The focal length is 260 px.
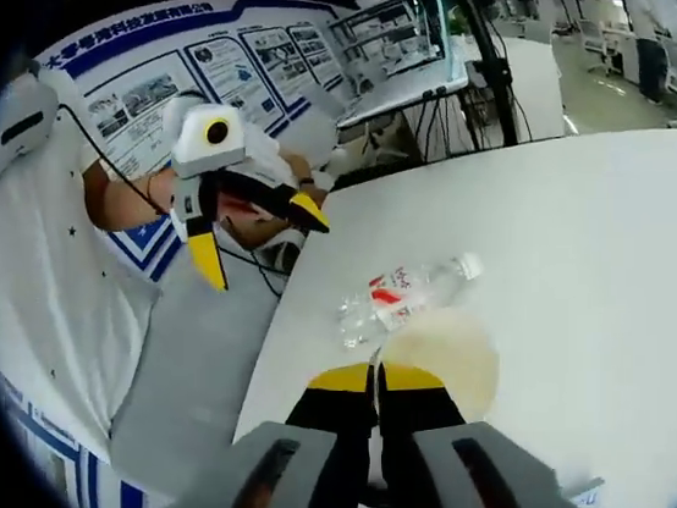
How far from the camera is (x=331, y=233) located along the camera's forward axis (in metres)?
0.472

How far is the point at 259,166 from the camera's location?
0.263m

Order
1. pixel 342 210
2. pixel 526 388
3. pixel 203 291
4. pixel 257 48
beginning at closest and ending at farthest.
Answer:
pixel 526 388 < pixel 203 291 < pixel 342 210 < pixel 257 48

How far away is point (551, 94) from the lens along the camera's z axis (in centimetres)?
104.5

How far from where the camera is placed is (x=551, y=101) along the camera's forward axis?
1.090 meters

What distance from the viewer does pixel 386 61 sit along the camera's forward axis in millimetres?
3743

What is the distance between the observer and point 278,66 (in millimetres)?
2284

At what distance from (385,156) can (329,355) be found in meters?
1.988

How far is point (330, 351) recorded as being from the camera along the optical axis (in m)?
0.304

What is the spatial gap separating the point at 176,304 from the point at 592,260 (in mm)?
551

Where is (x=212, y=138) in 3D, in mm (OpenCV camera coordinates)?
(-121, -105, 203)

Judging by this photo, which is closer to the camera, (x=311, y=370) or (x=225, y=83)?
(x=311, y=370)

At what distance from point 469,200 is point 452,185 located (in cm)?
5.7

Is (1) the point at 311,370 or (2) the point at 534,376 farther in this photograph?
(1) the point at 311,370

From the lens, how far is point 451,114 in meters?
1.458

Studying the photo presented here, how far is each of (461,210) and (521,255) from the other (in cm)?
12.4

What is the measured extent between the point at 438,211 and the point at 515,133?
1.150ft

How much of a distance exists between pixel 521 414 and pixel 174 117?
41.6 cm

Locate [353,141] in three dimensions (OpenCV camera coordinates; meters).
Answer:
(0.107, -0.911, 1.942)

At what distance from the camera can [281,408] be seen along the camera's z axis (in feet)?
0.912

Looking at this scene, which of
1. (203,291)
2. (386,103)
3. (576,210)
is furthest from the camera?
(386,103)

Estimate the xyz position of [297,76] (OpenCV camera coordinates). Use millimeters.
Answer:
(-567, -2139, 2572)

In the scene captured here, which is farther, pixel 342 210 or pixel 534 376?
pixel 342 210
